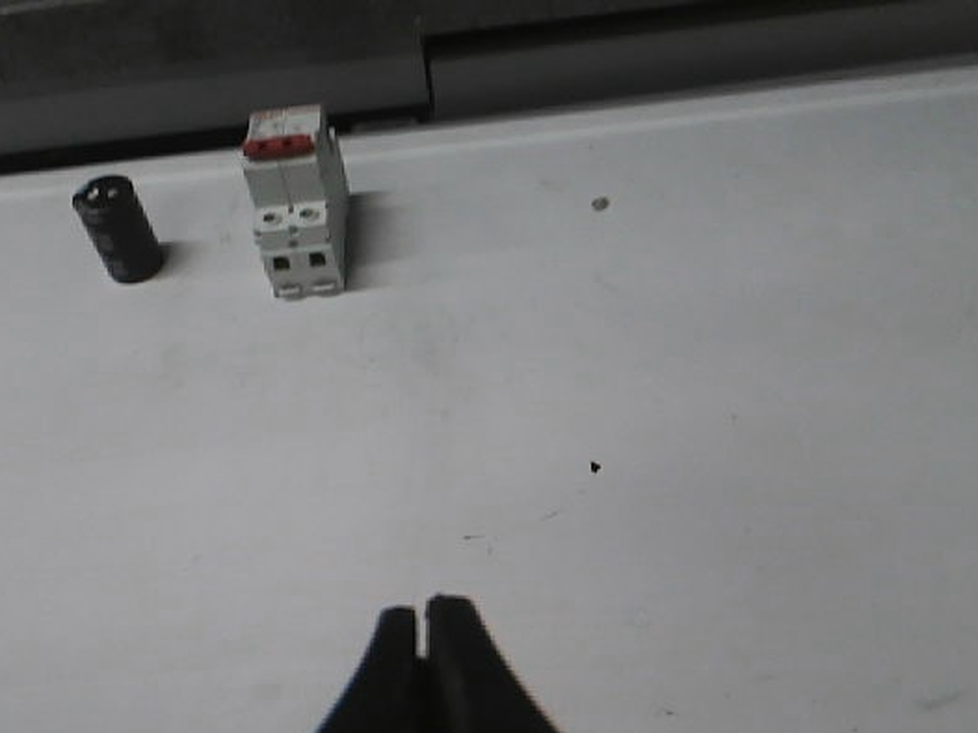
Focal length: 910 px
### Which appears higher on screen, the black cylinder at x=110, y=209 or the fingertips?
the black cylinder at x=110, y=209

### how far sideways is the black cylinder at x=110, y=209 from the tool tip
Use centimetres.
15.3 cm to the left

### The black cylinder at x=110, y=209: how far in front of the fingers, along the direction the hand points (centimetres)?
34.8 cm

